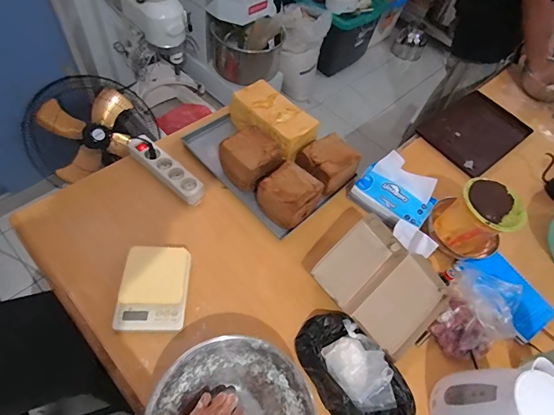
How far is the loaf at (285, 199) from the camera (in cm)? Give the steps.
Endpoints: (266, 216), (309, 173)
Physical size ≈ 14.3 cm
Apparent size = √((309 − 266)² + (216 − 173)²) = 61 px
Focal length ≈ 350 px
Depth = focal length × physical size ÷ apparent size = 350 × 14.3 ÷ 61 = 82.0 cm
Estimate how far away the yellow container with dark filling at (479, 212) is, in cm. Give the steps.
Endpoints: (440, 244), (512, 191)
Physical size ≈ 20.7 cm
Apparent size = √((512 − 440)² + (244 − 191)²) = 89 px
Depth = focal length × physical size ÷ apparent size = 350 × 20.7 ÷ 89 = 81.4 cm
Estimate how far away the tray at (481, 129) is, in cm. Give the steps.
Endpoints: (416, 131), (532, 130)
Physical size ≈ 37.5 cm
Apparent size = √((532 − 416)² + (131 − 130)²) = 116 px
Depth = focal length × physical size ÷ apparent size = 350 × 37.5 ÷ 116 = 113.1 cm
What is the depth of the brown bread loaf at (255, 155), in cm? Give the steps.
Endpoints: (227, 177), (270, 137)
Physical size ≈ 14.8 cm
Apparent size = √((270 − 227)² + (177 − 137)²) = 59 px
Depth = focal length × physical size ÷ apparent size = 350 × 14.8 ÷ 59 = 87.8 cm
